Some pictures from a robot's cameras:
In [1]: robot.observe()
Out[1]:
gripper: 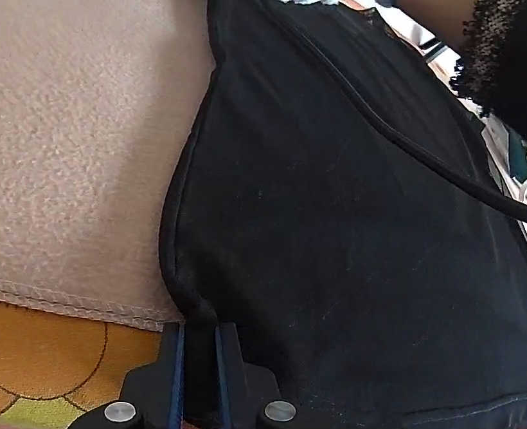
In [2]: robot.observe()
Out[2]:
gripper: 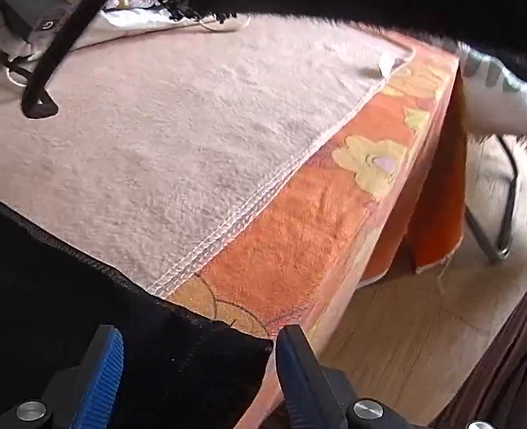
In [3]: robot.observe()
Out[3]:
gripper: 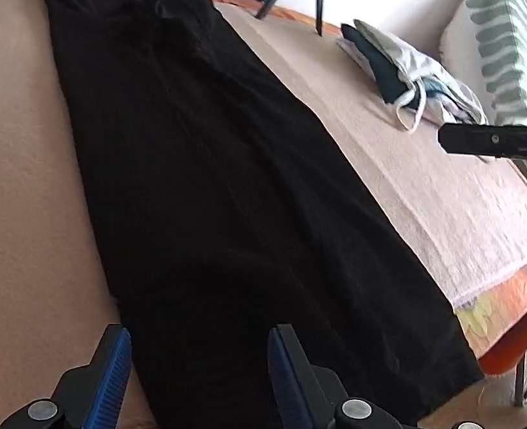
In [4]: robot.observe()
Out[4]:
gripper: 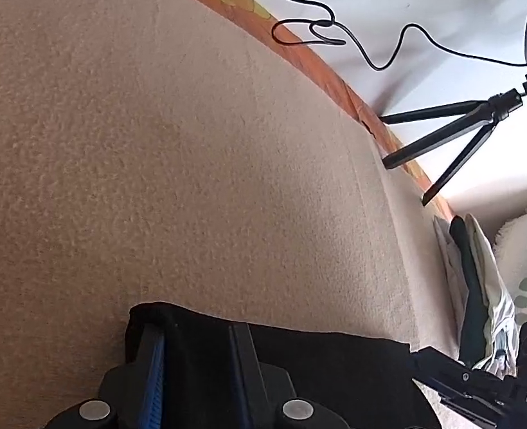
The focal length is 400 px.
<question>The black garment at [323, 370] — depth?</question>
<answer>Depth: 183 mm.</answer>
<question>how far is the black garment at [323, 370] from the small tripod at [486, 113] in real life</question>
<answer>It comes to 415 mm.</answer>
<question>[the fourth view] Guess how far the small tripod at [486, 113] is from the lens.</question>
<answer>About 435 mm.</answer>
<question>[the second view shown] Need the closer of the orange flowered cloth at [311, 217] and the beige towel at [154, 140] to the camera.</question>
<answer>That's the orange flowered cloth.</answer>
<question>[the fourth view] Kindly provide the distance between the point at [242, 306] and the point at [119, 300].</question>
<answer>Straight line: 63 mm.</answer>
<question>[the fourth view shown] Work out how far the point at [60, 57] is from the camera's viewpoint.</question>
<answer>Maybe 152 mm.</answer>
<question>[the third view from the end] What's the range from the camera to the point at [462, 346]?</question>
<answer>Estimated at 590 mm.</answer>
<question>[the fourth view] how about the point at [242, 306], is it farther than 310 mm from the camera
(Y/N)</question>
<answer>N</answer>
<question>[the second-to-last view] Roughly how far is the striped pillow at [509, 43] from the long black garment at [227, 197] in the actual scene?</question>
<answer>They're about 954 mm apart.</answer>
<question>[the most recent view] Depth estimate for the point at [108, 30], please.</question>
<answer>Maybe 184 mm.</answer>
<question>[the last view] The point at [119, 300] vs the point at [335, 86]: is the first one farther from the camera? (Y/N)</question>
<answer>N</answer>
